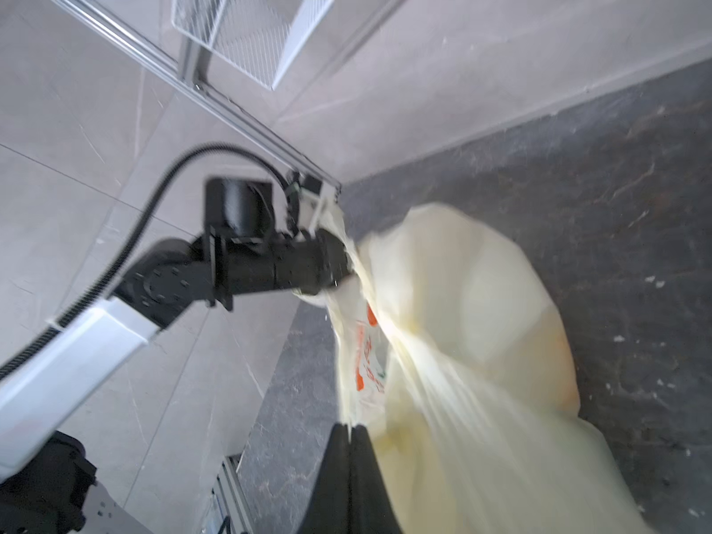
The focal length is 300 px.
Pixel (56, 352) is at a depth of 24.8cm.
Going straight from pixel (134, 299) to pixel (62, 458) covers 17.6cm.
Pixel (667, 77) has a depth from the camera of 30.4cm.
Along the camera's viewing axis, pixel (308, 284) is 35.4cm out.
